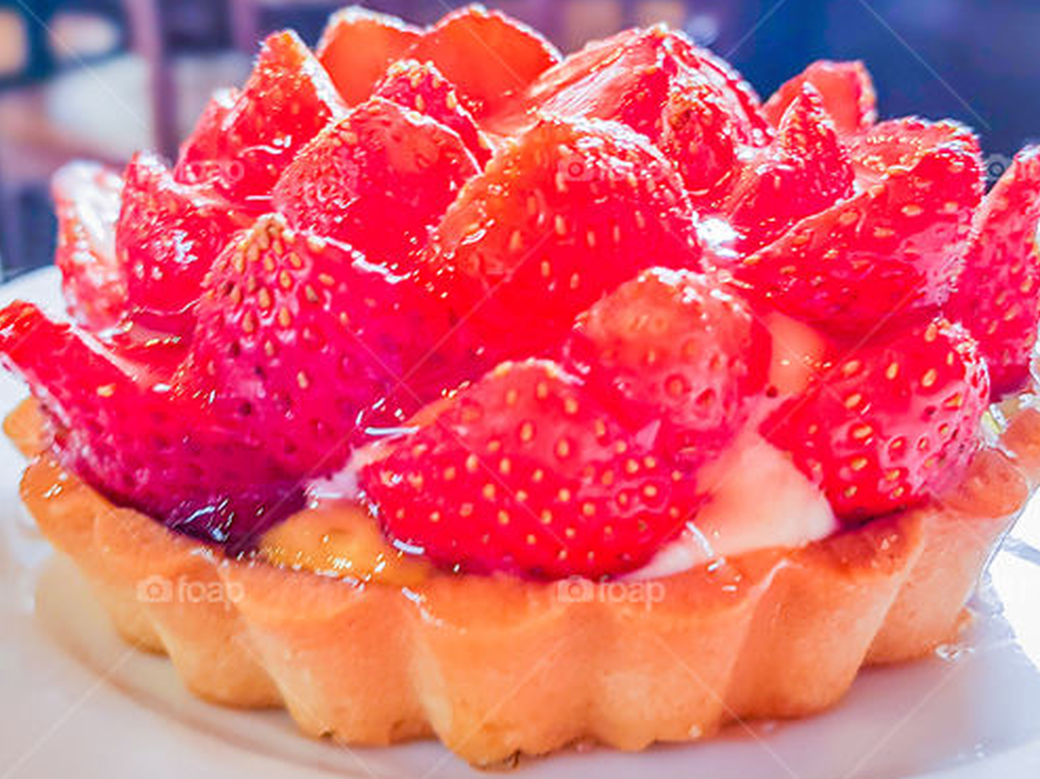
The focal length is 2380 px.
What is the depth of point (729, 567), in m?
0.23
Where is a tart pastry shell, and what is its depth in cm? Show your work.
Location: (548, 630)
Edges: (118, 630), (969, 596)
Apparent size = sqrt((969 - 118)**2 + (630 - 596)**2) = 852 px
Physical size ~ 8.1 cm
Depth = focal length * physical size / apparent size = 2380 * 8.1 / 852 = 22.6 cm
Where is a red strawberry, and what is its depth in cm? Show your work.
Location: (529, 478)
Edges: (369, 466), (693, 495)
Apparent size = sqrt((693 - 369)**2 + (495 - 466)**2) = 325 px
Physical size ~ 3.0 cm
Depth = focal length * physical size / apparent size = 2380 * 3.0 / 325 = 22.0 cm
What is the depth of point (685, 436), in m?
0.22
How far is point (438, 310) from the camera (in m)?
0.23
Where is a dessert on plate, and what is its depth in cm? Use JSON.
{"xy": [535, 386], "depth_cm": 21.6}
